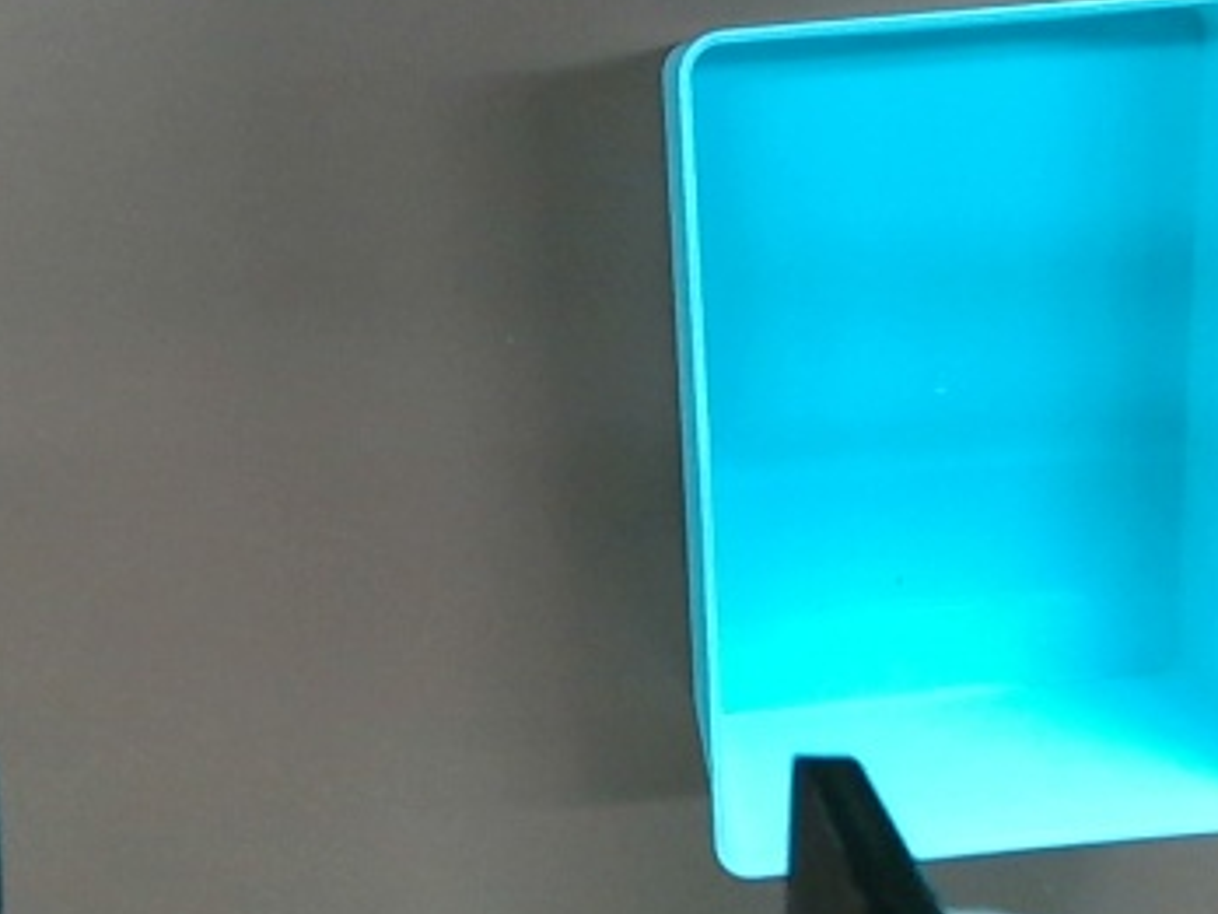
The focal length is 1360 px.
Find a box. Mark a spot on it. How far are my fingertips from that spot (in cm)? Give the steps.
Where the fingertips would meet: at (406, 786), depth ≈ 16.4 cm
Box: at (1027, 267), depth ≈ 53.2 cm
Ahead = object depth - fingertip depth = 53.2 - 16.4 = 36.8 cm
Right of the fingertips ≈ 22.0 cm
Down from the fingertips ≈ -7.0 cm
Total distance = sqrt(ahead^2 + right^2 + down^2) = sqrt(36.8^2 + 22.0^2 + (-7.0)^2) = 43.4 cm
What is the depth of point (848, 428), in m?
0.542
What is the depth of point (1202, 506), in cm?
54.3
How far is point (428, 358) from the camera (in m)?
0.519
